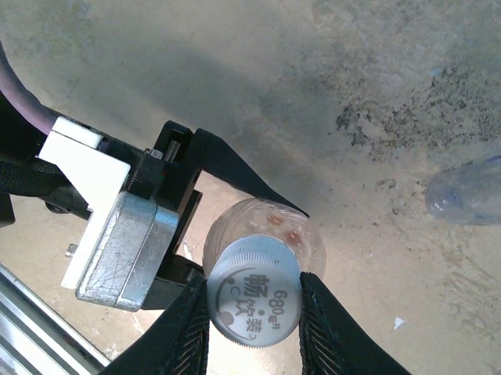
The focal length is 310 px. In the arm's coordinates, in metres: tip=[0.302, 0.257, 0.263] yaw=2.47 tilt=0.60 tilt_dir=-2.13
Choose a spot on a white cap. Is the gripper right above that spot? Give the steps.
White cap: at (252, 295)
Going straight down, the gripper lands at: (255, 290)
Gap right in the picture ≈ 0.000 m
Gap up in the picture ≈ 0.000 m
Picture right, in the arm's axes = (cos(yaw), sin(yaw)) = (cos(2.47), sin(2.47)) = (-0.783, 0.622)
Picture up, in the arm's axes = (-sin(yaw), cos(yaw)) = (-0.622, -0.783)
Move = gap right × picture right + gap up × picture up = 0.000 × (-0.783, 0.622) + 0.000 × (-0.622, -0.783) = (0.000, 0.000) m
New position = tip + move = (0.302, 0.257) + (0.000, 0.000) = (0.302, 0.257) m
Length of the move = √(0.000² + 0.000²) = 0.000 m
Lined up (within 0.02 m)? 0.000 < 0.02, so yes
